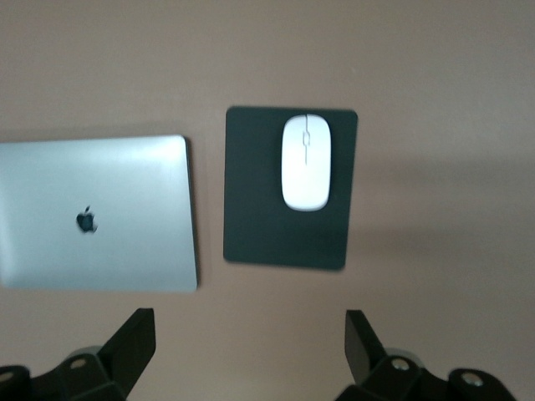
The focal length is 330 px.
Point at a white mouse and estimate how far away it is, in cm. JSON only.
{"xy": [305, 166], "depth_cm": 39.0}
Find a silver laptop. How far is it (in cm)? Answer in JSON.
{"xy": [95, 210], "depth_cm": 44.6}
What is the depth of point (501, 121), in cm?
38.1
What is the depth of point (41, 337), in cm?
49.8
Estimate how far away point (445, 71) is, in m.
0.378
